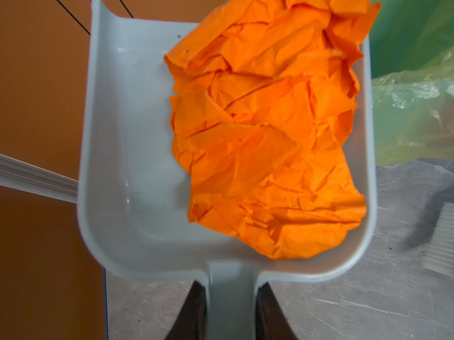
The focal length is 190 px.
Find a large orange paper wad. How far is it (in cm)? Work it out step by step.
Position in the image: (268, 86)
Opposite edges: (172, 129), (351, 129)
Size in the image = 351 - 172 = 179 px
Real size ≈ 8.4 cm
Distance from the camera = focal length × real size / size in the image = 190 × 8.4 / 179 = 8.9 cm
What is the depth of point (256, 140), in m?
0.081
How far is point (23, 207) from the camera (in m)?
0.432
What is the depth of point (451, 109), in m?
0.131
